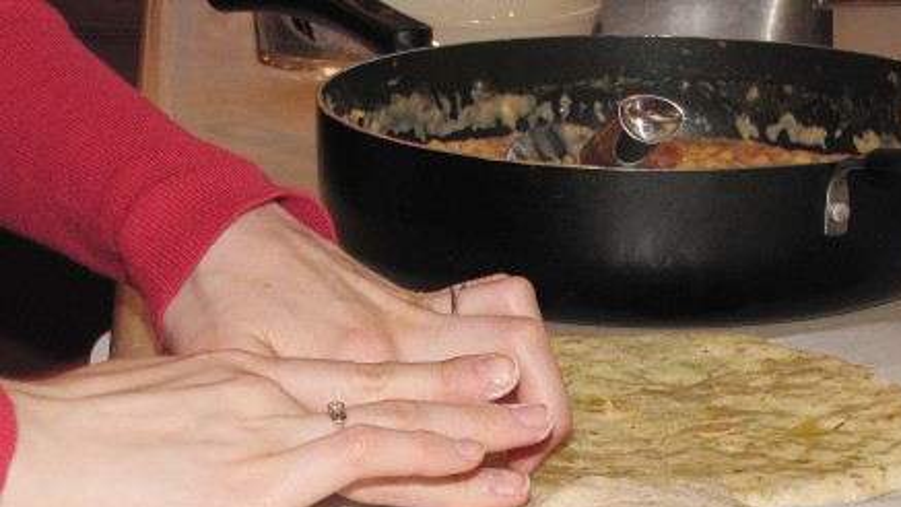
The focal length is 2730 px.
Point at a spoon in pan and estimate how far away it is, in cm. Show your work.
Position in the image: (609, 141)
Edge pixels: (508, 155), (685, 116)
Size in the image = √((685 - 508)² + (155 - 116)²) = 181 px
Actual size ≈ 8.2 cm
Distance from the camera = focal length · actual size / size in the image = 2730 · 8.2 / 181 = 123.7 cm
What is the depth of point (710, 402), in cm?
109.8
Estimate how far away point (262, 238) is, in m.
1.042
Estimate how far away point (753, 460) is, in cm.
104.1
